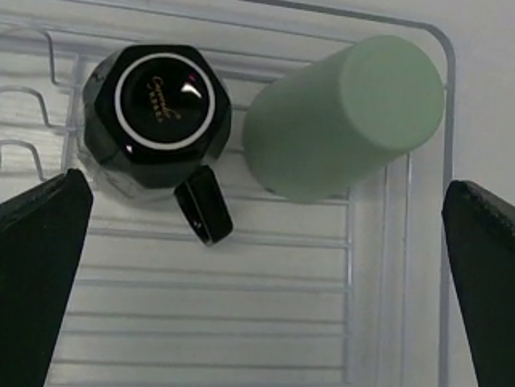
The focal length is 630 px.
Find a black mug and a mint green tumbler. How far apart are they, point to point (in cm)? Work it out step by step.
Black mug: at (158, 105), depth ~ 29.2 cm
Mint green tumbler: at (329, 124), depth ~ 31.7 cm
Difference in the image plane ~ 8.2 cm
Depth difference = 31.7 - 29.2 = 2.5 cm
Distance = sqrt(difference in the image plane**2 + depth difference**2) = sqrt(8.2**2 + 2.5**2) = 8.6 cm
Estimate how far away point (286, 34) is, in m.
0.452
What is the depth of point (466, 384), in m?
0.448
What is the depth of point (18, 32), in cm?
40.4
